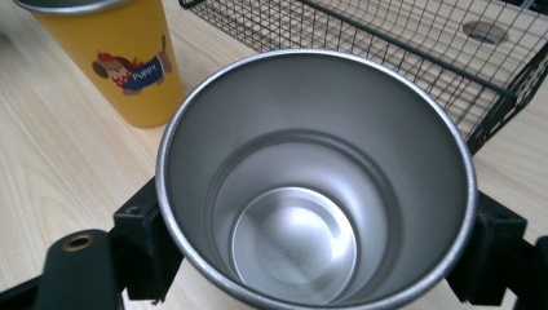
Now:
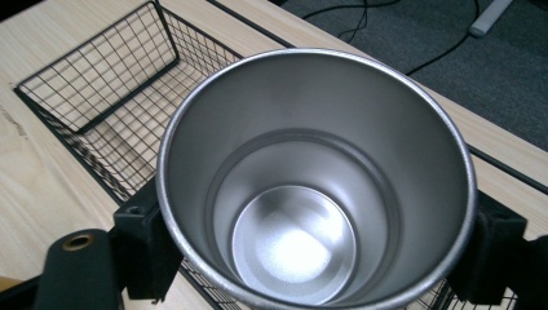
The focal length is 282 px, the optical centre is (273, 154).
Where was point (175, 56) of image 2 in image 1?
out of view
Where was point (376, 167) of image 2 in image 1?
moved
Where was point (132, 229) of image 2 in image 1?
on the gripper
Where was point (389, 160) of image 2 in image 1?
moved
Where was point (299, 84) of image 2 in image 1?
moved
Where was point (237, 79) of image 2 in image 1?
on the gripper
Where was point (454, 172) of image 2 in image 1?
on the gripper
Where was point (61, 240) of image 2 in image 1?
on the gripper
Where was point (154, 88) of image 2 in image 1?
out of view
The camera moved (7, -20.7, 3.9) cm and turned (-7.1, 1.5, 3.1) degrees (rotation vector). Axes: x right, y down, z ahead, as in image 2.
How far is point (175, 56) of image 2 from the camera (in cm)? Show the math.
Match in image 1: out of view, so can't triangulate
Depth: about 34.6 cm
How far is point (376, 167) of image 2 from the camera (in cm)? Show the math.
Match in image 1: it moved, so can't triangulate
Depth: about 10.1 cm
